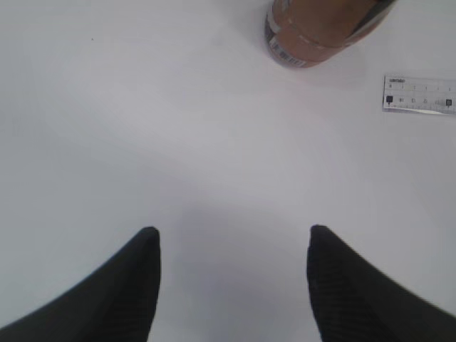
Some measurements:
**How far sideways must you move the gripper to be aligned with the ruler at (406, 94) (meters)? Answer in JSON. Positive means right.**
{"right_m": 0.142}

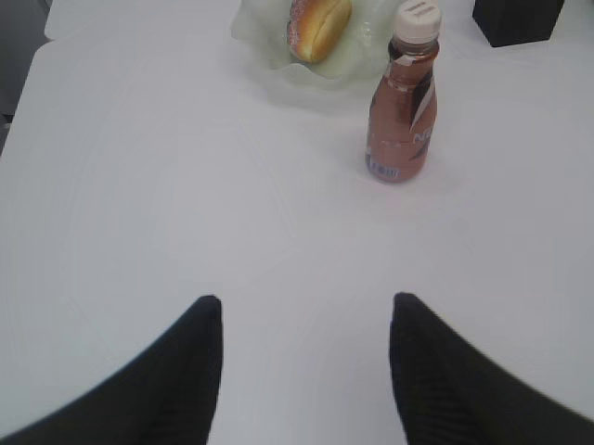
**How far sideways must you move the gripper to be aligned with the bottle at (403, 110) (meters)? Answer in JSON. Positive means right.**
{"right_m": 0.079}

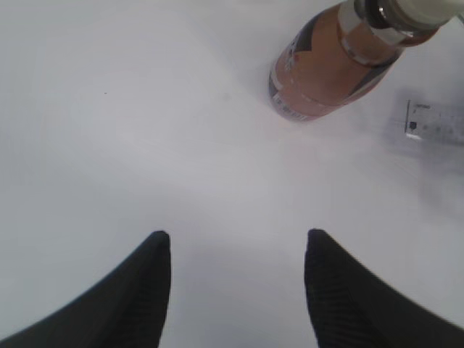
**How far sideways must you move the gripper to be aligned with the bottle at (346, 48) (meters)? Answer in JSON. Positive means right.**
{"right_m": 0.054}

